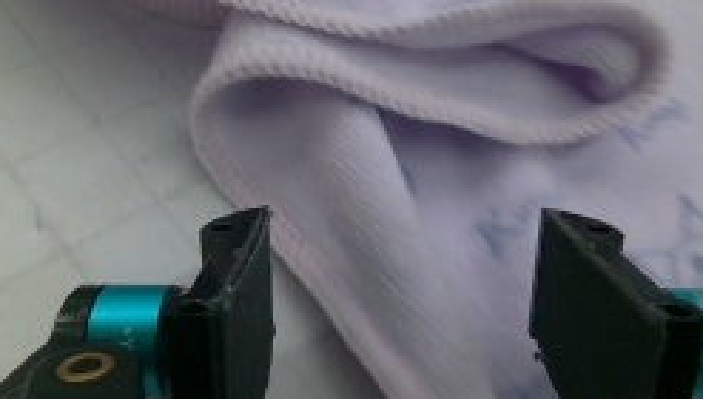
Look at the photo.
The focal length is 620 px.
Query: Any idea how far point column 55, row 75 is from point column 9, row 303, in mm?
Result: 56 mm
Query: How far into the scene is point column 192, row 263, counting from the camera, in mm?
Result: 117 mm
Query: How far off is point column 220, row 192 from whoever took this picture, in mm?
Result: 110 mm
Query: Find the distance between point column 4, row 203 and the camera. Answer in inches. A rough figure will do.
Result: 5 in
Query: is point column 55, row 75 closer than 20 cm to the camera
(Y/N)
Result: Y
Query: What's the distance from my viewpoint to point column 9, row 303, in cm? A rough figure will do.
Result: 11 cm
